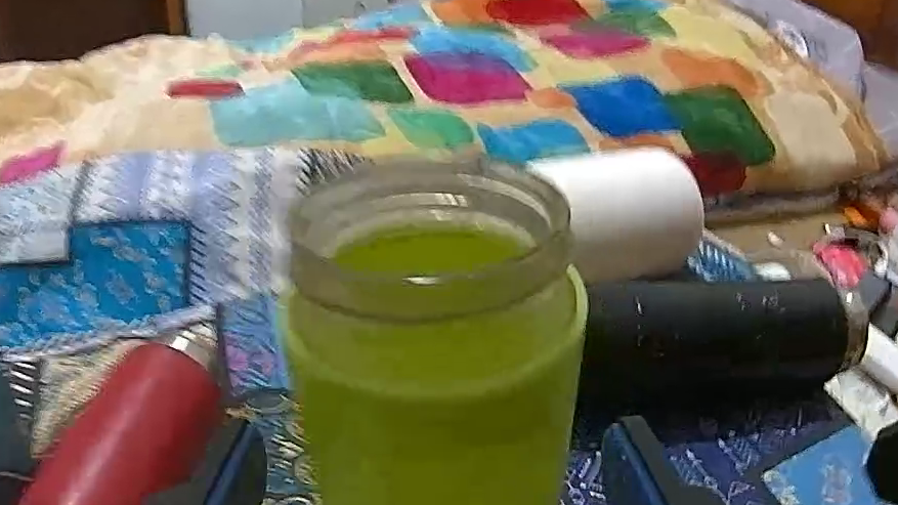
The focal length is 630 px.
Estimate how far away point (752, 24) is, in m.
1.081
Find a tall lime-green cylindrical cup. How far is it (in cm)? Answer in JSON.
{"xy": [436, 479], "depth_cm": 11.4}
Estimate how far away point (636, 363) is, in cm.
27.8
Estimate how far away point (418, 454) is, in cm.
11.0
